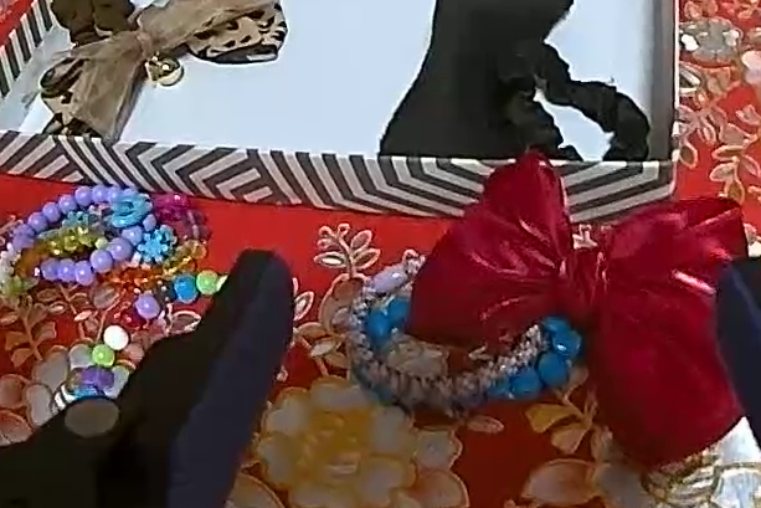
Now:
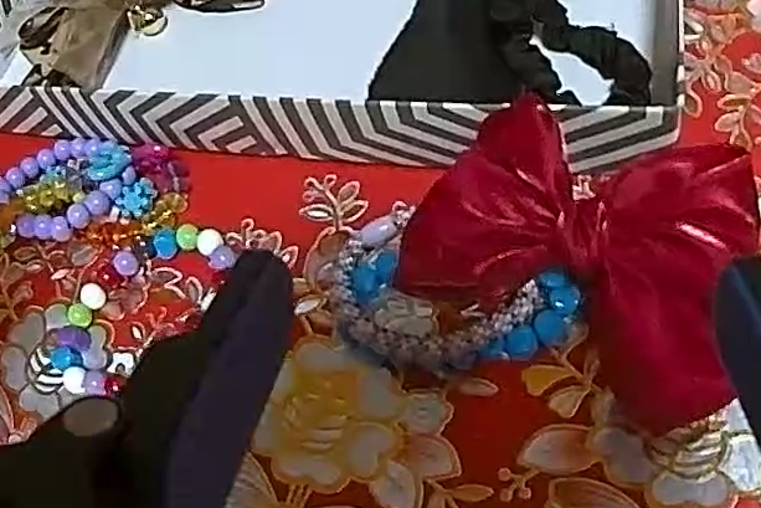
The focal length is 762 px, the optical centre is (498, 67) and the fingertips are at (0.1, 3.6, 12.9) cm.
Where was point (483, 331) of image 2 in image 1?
[490, 372]
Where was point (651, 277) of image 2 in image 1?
[647, 322]
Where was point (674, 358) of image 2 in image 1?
[669, 397]
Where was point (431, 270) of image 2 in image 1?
[440, 315]
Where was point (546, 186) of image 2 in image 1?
[549, 237]
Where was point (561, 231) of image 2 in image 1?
[563, 279]
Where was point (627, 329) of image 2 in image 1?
[625, 371]
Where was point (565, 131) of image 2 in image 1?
[566, 184]
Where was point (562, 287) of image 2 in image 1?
[564, 331]
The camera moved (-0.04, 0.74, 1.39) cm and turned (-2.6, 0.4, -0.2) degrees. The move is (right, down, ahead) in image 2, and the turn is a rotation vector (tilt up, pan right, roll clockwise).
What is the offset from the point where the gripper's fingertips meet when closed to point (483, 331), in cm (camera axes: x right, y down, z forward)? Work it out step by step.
Same point in image 1: (490, 372)
Lens distortion: too large to triangulate
Estimated depth ≈ 20.2 cm
Right of the camera ≈ -0.4 cm
Down from the camera ≈ 7.3 cm
Offset = (right, down, depth) - fingertips = (-0.4, 7.3, 20.2) - (0.1, 3.6, 12.9) = (-0.5, 3.7, 7.3) cm
Is that point where the fingertips would close? no
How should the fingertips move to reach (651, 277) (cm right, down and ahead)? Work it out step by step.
Same point in image 1: (647, 322)
Lens distortion: large, but it mostly cancels out here
Corrected for the turn = (647, 322) rotated by (2.6, -0.4, 0.2) degrees = (639, 284)
Shift in x = 639 - 651 = -12 px
Pixels from centre = 639 - 498 = 141 px
Depth = (focal length × move right - pixels from centre × move ahead) / shift = (762 × (-0.04) - 141 × 1.39) / (-12) = (-30.48 - 195.99) / (-12) = -226.47 / (-12) = 18.9 cm
Right of the camera ≈ 3.9 cm
Down from the camera ≈ 5.4 cm
Offset = (right, down, depth) - fingertips = (3.9, 5.4, 18.9) - (0.1, 3.6, 12.9) = (3.8, 1.8, 6.0) cm
Is that point where the fingertips would close? no
